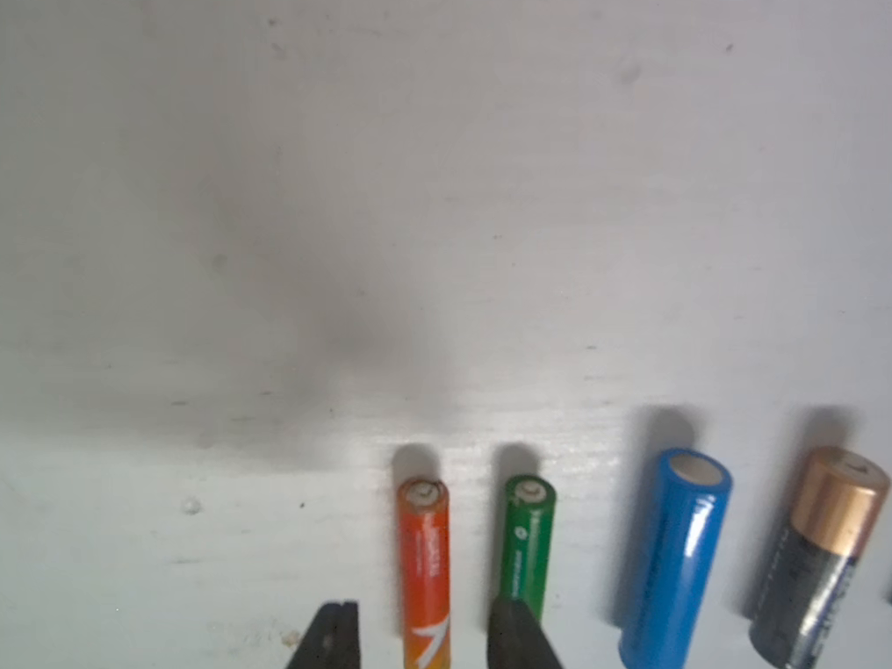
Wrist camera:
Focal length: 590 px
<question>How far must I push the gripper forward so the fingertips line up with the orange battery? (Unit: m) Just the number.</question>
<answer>0.016</answer>
